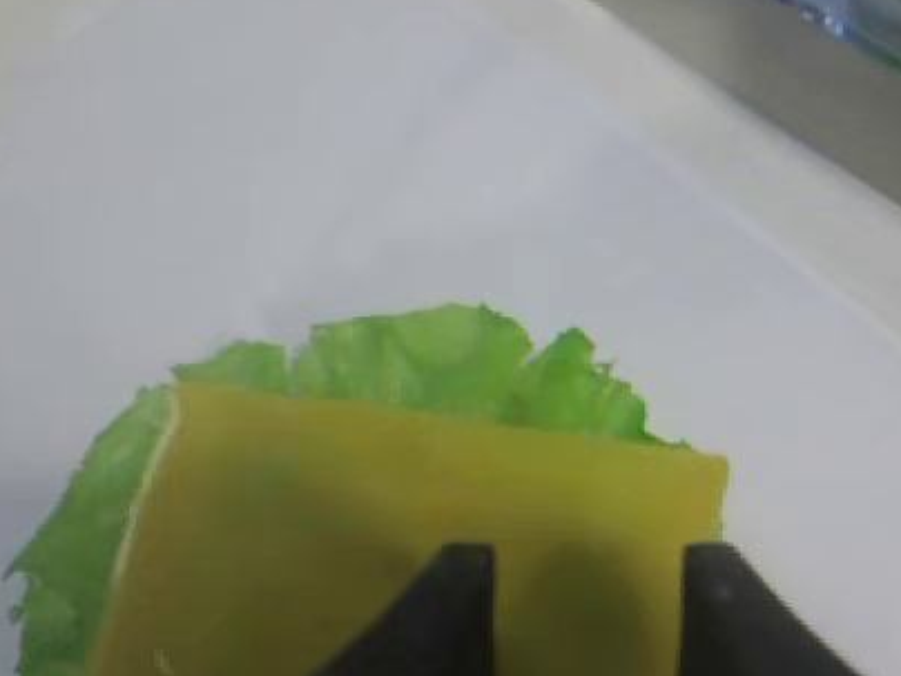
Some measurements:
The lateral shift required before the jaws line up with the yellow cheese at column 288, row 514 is 1.4 inches left.
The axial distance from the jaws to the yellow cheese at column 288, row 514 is 0.3 inches.
